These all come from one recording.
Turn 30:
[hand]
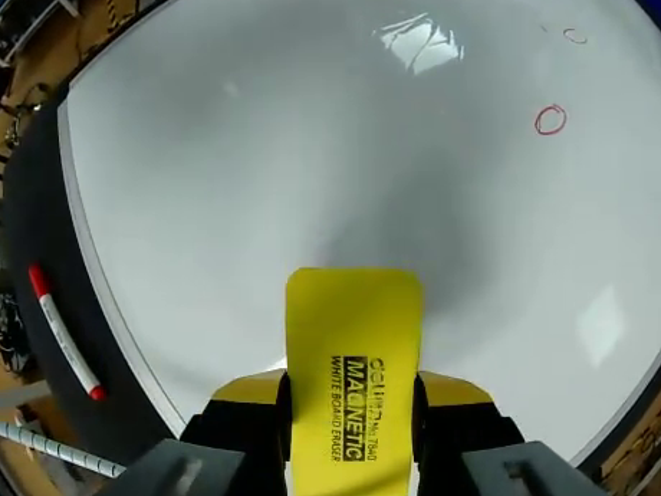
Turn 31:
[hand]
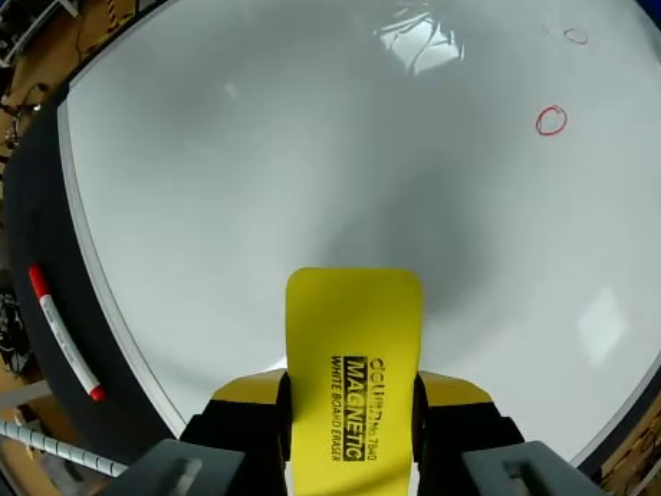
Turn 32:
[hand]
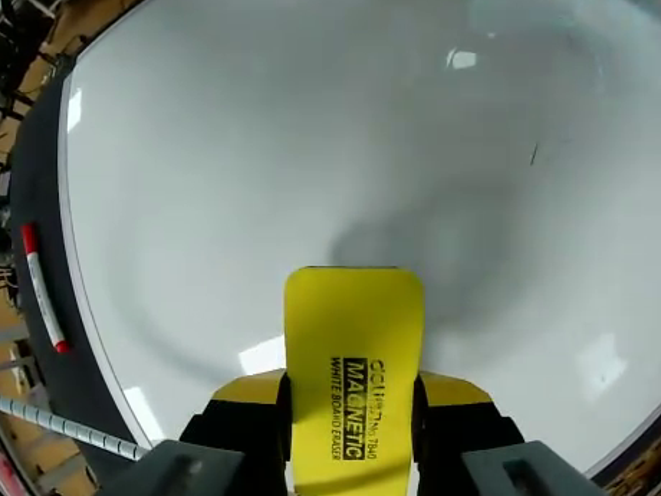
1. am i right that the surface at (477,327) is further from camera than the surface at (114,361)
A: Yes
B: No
B: No
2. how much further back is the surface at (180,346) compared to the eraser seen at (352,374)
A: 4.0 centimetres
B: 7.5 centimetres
B: 7.5 centimetres
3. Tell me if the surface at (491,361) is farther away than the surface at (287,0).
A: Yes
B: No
B: No
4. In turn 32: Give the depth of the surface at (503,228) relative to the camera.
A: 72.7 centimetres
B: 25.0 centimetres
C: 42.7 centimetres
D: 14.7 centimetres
D: 14.7 centimetres
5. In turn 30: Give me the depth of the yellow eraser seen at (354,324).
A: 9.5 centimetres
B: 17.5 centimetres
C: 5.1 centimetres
A: 9.5 centimetres
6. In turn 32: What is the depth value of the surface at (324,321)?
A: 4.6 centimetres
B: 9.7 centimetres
B: 9.7 centimetres
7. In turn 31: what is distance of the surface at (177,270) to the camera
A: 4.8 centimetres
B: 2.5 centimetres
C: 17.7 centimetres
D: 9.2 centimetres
C: 17.7 centimetres
